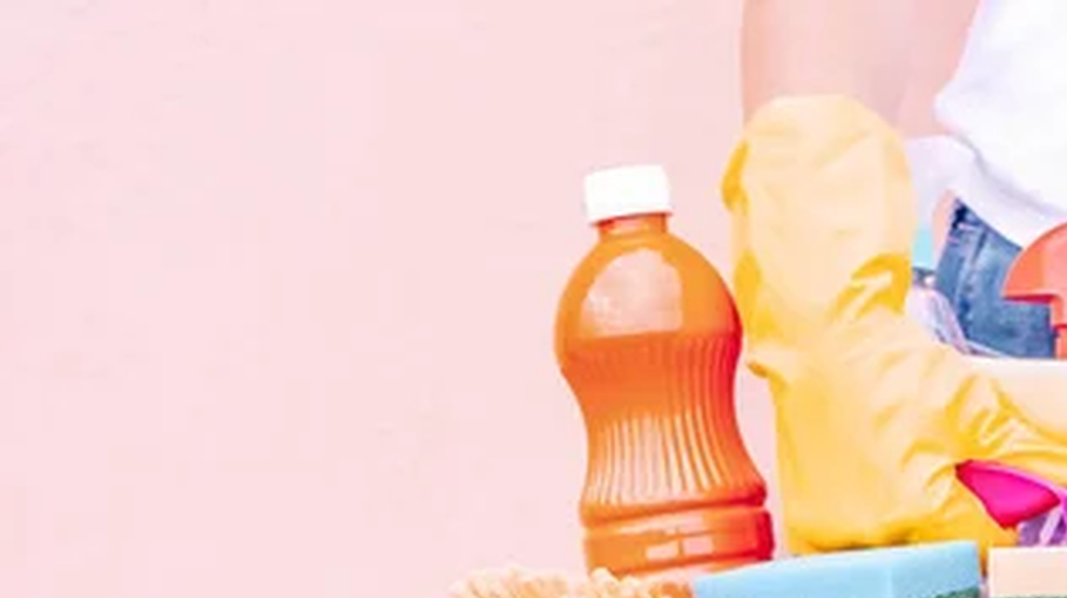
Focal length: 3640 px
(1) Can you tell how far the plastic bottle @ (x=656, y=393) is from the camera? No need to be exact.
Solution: Depth: 1.52 m.
